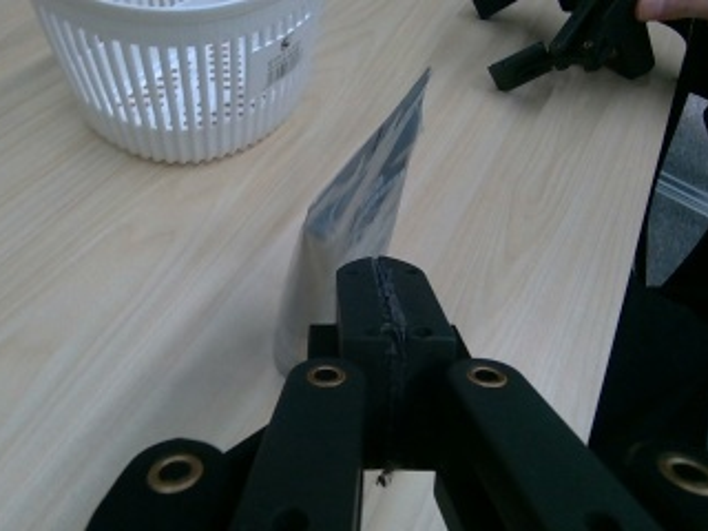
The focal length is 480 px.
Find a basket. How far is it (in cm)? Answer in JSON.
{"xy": [186, 100], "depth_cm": 24.0}
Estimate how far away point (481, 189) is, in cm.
31.1
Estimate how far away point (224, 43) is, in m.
0.22
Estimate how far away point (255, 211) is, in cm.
27.6
